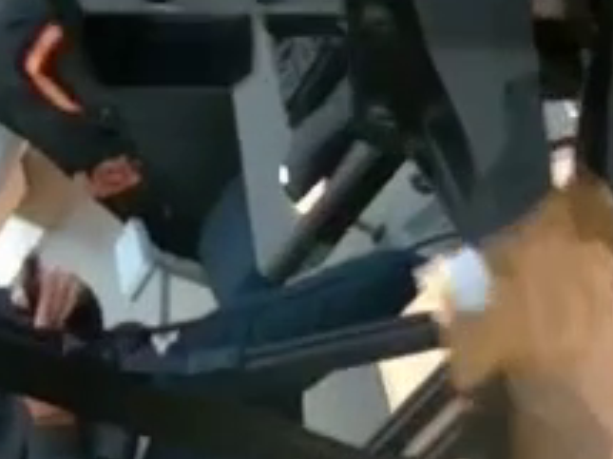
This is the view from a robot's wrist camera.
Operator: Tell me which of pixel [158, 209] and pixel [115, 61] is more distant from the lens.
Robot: Pixel [158, 209]
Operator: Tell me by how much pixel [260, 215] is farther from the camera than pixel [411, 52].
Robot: 2.8 feet
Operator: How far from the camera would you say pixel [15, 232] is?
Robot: 16.4 feet
